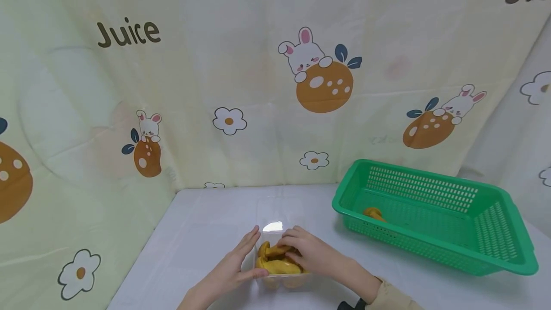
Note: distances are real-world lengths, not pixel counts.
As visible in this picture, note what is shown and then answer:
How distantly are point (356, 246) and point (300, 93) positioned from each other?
437 mm

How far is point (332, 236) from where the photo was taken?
55.4 centimetres

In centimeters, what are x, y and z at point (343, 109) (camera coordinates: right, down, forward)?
(19.5, -12.8, 53.4)

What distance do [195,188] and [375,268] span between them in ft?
2.003

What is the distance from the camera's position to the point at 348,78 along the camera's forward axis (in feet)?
1.588

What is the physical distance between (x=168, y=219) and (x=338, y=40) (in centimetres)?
68.9

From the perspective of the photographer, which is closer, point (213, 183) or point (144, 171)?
point (144, 171)

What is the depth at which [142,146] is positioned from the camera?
1.885 feet

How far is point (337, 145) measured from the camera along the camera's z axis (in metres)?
0.621

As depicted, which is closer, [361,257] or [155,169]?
[361,257]

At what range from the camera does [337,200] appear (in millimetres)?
529

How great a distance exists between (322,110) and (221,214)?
0.447 meters

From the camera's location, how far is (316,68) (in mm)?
469

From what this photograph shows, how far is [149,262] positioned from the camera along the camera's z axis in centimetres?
53.3

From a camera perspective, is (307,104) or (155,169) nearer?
(307,104)

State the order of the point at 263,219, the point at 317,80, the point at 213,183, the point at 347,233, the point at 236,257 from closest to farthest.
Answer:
the point at 236,257 → the point at 317,80 → the point at 347,233 → the point at 263,219 → the point at 213,183

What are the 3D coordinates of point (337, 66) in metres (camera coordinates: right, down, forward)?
(0.158, -0.218, 0.467)

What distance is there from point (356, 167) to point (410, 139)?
0.171m

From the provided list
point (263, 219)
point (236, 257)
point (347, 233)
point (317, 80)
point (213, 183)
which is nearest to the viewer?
point (236, 257)

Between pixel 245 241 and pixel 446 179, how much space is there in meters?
0.556

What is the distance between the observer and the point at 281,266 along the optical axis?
0.407 meters

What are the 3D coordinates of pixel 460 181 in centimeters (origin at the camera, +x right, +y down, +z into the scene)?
(50.7, 7.5, 55.2)

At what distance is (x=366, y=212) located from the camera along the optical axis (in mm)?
563
